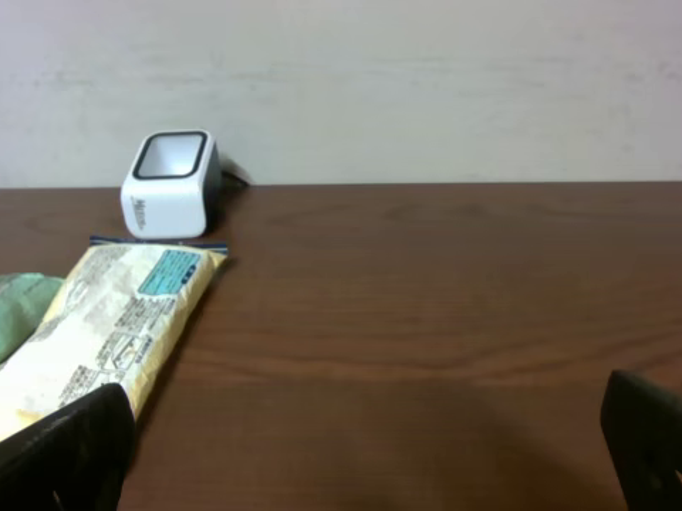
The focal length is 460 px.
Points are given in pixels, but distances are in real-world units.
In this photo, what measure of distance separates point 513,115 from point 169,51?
41.5 centimetres

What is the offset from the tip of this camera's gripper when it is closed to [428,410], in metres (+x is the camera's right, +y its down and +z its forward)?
(0.053, 0.065, 0.198)

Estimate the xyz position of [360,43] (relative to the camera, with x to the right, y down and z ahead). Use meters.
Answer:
(0.022, -0.241, 0.519)

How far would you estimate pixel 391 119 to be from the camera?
0.562 meters

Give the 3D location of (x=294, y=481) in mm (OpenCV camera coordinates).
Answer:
(-26, 127, 258)

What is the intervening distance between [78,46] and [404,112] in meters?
0.394

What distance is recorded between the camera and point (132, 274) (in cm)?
38.6

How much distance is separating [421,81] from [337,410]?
39.7 cm

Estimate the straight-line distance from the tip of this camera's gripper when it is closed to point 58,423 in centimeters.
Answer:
5.3

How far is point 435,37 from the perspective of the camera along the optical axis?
0.508 metres

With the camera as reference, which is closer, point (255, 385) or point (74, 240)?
point (255, 385)

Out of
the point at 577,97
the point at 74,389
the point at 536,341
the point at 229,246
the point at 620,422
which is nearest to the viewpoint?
the point at 620,422

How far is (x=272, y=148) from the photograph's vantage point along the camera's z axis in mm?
597

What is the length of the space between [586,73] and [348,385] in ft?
1.473

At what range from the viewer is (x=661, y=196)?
0.529 meters

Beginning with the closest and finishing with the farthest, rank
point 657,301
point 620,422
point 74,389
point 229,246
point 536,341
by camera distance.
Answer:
point 620,422 → point 74,389 → point 536,341 → point 657,301 → point 229,246

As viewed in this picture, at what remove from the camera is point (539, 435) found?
0.892ft

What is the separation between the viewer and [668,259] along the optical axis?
41.9 cm

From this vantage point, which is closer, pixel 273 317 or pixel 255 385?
pixel 255 385

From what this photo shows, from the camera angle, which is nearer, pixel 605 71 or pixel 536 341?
pixel 536 341

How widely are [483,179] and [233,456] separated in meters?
0.458

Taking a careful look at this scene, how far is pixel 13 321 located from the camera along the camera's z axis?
35.9 cm

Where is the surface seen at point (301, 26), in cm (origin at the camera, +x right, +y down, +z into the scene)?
(-4.3, -25.8, 51.6)

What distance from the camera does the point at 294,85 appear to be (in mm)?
551

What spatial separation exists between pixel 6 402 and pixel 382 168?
0.452 metres

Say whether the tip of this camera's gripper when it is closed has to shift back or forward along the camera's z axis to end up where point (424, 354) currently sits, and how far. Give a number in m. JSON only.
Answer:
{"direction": "forward", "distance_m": 0.242}

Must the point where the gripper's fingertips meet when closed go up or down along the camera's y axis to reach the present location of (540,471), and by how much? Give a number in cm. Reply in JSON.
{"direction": "down", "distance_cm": 8.6}
